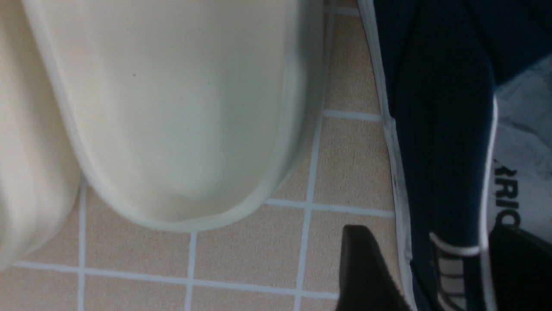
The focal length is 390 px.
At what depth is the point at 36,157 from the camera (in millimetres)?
136

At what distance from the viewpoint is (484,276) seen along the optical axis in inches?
4.01

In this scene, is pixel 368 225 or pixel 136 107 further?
pixel 368 225

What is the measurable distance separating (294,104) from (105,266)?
0.114m

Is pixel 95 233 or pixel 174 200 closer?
pixel 174 200

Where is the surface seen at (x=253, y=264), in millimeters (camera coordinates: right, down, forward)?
(-11, 46, 173)

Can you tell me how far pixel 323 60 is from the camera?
158 mm

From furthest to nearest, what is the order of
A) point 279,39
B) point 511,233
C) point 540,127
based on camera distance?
point 540,127, point 279,39, point 511,233

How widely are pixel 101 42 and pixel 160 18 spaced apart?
0.072 ft

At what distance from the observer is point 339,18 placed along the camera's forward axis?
0.156 m

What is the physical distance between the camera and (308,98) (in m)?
0.140

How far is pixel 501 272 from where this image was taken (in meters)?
0.105

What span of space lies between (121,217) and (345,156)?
0.330 ft

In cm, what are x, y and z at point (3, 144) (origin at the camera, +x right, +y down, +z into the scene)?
(-9.1, -0.5, 12.9)

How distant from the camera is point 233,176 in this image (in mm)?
145

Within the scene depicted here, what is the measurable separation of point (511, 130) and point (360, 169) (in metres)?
0.060

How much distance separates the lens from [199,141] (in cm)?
14.7

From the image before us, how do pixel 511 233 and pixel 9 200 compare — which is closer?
pixel 511 233

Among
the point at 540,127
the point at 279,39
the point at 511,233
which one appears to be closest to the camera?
the point at 511,233

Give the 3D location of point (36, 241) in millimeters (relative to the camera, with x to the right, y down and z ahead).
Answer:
(-91, 31, 148)

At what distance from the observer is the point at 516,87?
152 millimetres

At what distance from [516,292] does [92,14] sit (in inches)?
6.01

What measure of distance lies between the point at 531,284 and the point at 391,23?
0.083m
